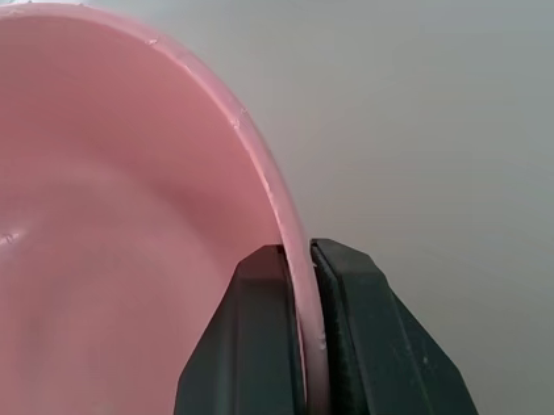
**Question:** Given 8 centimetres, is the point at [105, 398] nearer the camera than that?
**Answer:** nope

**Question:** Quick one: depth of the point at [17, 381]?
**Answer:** ~13.5 centimetres

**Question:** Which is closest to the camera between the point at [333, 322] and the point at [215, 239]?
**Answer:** the point at [333, 322]

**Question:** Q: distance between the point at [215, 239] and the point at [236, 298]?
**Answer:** ~5.2 centimetres

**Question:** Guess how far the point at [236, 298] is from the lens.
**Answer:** ~7.0 centimetres

